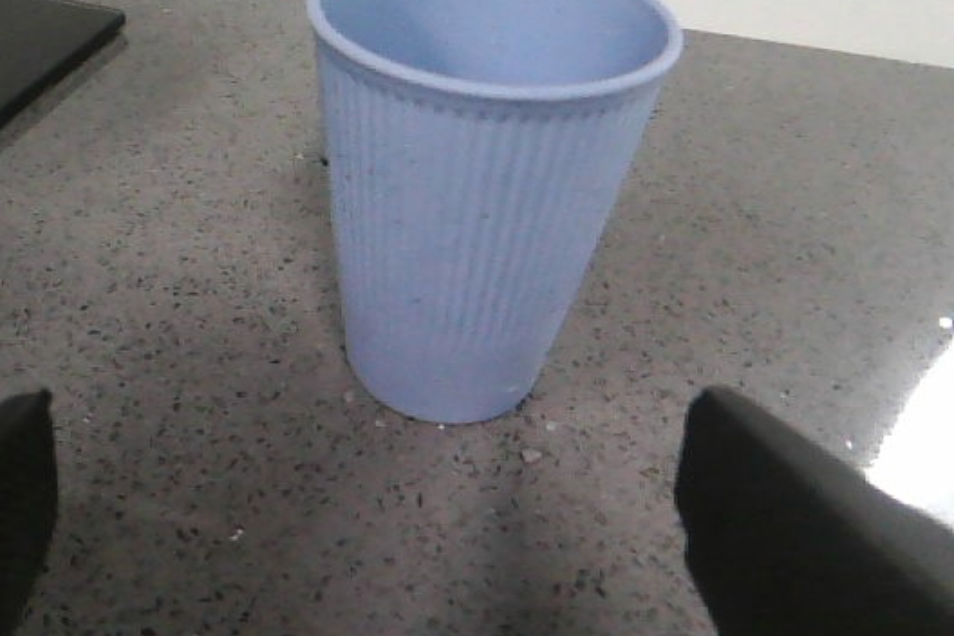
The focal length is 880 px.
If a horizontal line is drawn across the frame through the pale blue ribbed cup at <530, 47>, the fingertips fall below it.
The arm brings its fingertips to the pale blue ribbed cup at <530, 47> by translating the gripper 4 centimetres right, 3 centimetres up and 13 centimetres forward.
